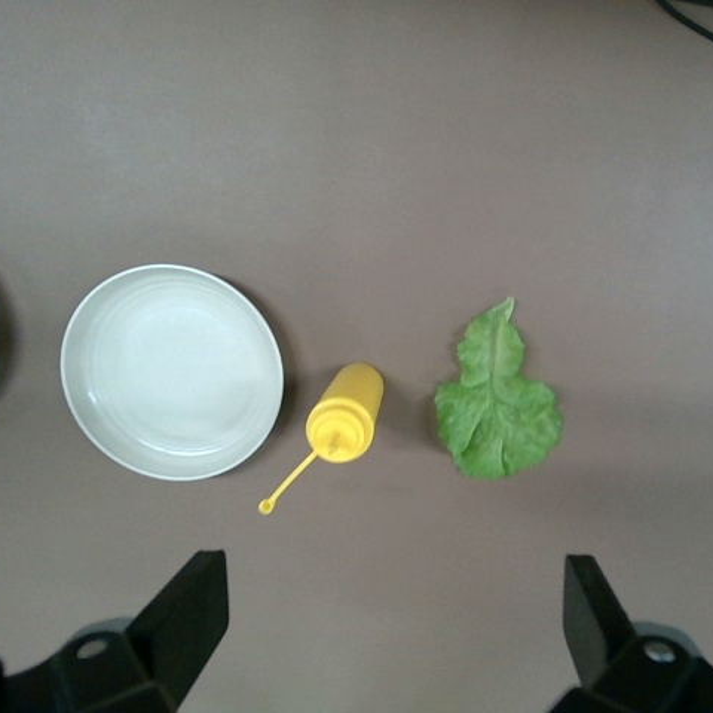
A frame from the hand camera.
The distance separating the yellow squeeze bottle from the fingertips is 9 inches.
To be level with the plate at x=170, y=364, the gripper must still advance 15 inches.
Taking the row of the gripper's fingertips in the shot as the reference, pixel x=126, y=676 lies below it.
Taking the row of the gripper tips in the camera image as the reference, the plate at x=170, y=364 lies above it.
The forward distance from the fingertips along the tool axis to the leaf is 15 inches.
